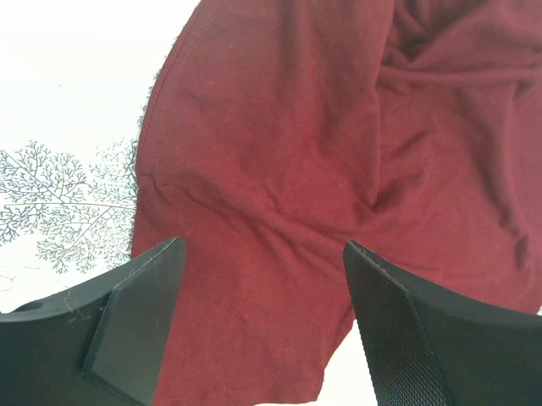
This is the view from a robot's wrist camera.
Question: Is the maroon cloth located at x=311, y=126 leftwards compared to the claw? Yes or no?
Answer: no

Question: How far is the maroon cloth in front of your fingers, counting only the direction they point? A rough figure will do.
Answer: Still 107mm.

